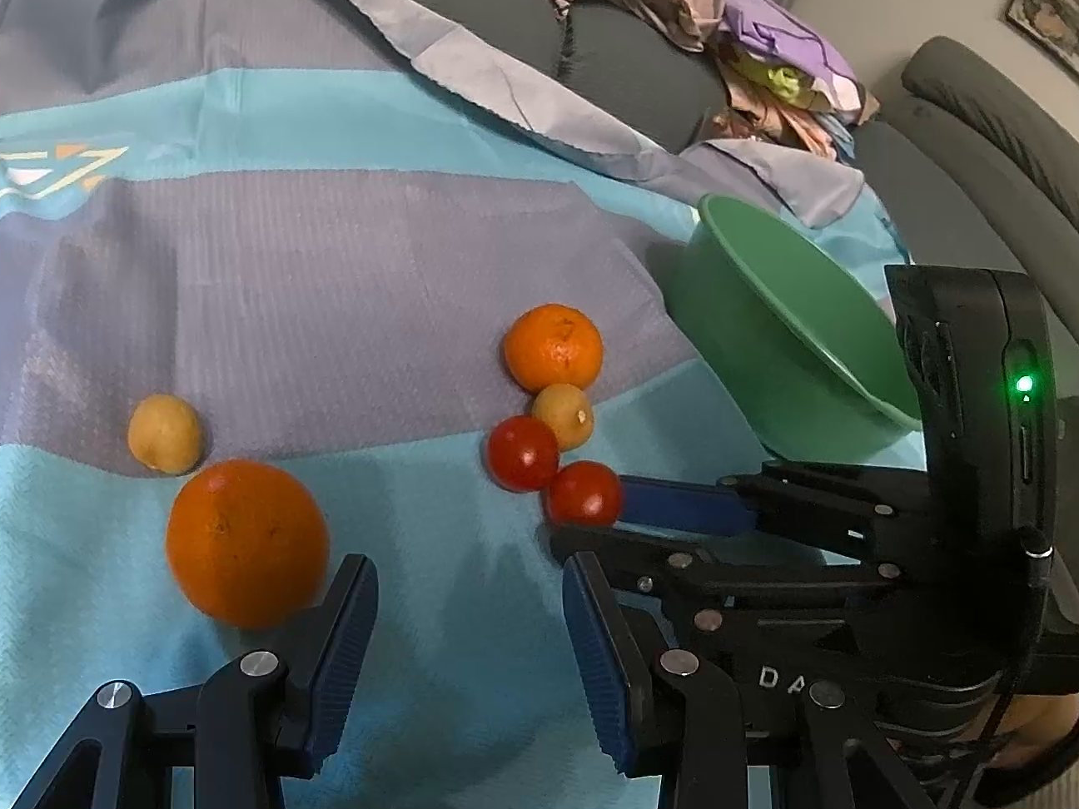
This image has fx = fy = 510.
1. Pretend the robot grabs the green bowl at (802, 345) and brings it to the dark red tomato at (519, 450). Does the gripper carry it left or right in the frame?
Left
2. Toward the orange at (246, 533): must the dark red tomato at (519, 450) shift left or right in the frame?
Left
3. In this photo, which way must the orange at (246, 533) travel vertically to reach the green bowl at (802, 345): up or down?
Up
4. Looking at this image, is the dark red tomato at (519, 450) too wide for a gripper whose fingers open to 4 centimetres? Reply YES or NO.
NO
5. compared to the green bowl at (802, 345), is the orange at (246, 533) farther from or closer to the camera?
Closer
